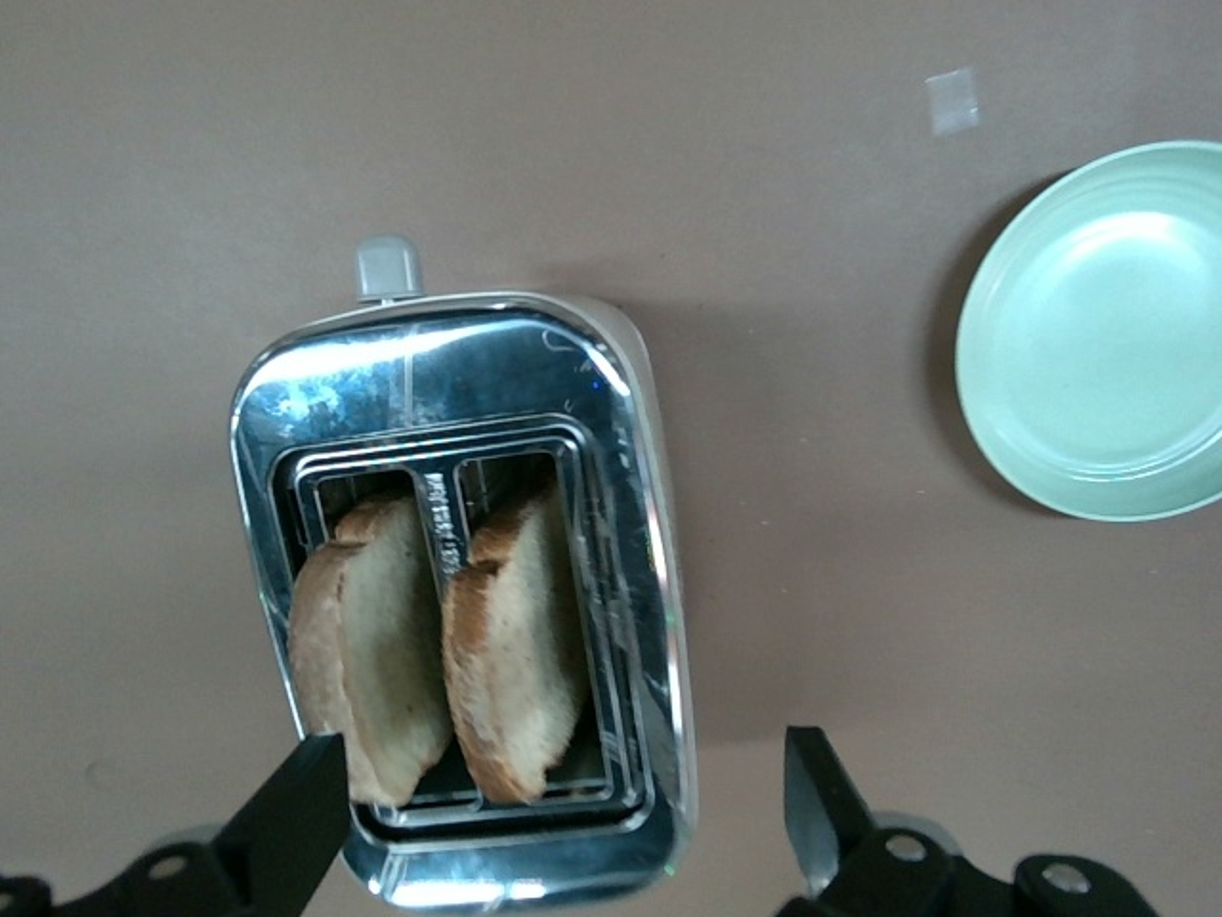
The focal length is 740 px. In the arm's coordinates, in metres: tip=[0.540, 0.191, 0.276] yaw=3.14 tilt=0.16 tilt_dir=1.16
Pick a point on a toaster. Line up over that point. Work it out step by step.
Toaster: pixel (440, 526)
Where the gripper would land: (606, 572)
Error right in the picture ≈ -0.058 m
Error up in the picture ≈ 0.018 m
Picture right, in the arm's axes = (cos(yaw), sin(yaw)) = (cos(3.14), sin(3.14)) = (-1.000, 0.002)
Picture up, in the arm's axes = (-sin(yaw), cos(yaw)) = (-0.002, -1.000)
Move = error right · picture right + error up · picture up = -0.058 · (-1.000, 0.002) + 0.018 · (-0.002, -1.000) = (0.058, -0.018) m
Goal = tip + move = (0.540, 0.191) + (0.058, -0.018) = (0.598, 0.173) m
Distance to move = √(0.058² + (-0.018)²) = 0.061 m
Lined up before the move (within 0.02 m)? 0.061 ≥ 0.02, so no
